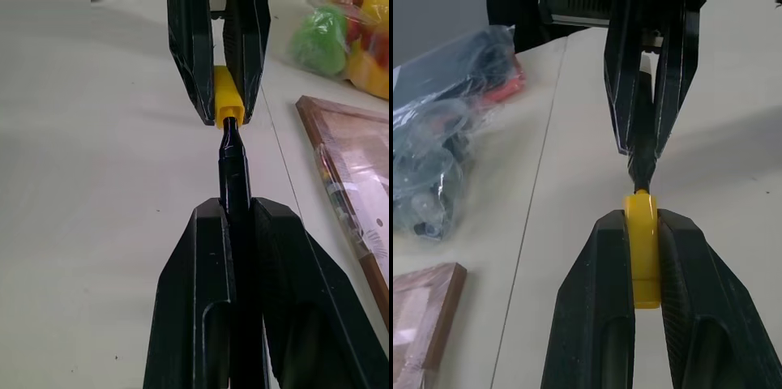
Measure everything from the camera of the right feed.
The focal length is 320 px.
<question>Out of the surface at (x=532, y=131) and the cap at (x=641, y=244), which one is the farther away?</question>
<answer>The surface at (x=532, y=131).</answer>
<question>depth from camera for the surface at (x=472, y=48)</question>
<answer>51.1cm.</answer>
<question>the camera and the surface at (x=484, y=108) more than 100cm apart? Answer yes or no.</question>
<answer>No.</answer>
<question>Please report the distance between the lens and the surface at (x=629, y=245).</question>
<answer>7.6cm.</answer>
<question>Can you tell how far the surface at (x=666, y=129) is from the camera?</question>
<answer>11.5cm.</answer>
